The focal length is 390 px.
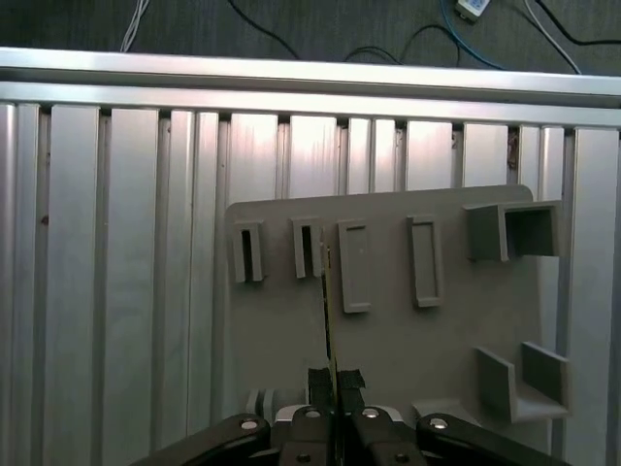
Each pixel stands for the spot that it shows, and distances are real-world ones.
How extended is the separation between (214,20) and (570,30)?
1040 mm

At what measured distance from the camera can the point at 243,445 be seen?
94 millimetres

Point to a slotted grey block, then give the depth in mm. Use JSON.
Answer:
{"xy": [309, 249], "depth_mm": 245}

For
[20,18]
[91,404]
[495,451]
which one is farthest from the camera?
[20,18]

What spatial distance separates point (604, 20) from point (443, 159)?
4.295 ft

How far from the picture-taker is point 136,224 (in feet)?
0.839

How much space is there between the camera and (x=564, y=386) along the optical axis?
0.222 metres

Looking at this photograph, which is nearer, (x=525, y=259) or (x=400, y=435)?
(x=400, y=435)

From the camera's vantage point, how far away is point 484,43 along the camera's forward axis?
1111mm

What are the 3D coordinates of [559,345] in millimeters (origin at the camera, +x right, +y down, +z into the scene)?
(175, 74, 266)

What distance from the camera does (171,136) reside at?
0.257m

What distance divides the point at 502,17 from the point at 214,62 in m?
1.186

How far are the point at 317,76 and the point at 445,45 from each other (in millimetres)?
1038

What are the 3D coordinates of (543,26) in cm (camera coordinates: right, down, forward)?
(69.3, -62.5, 112.0)

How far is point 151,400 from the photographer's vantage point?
25.6 centimetres

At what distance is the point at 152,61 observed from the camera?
0.253 meters

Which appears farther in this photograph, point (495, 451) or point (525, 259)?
point (525, 259)

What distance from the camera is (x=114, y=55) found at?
0.826ft
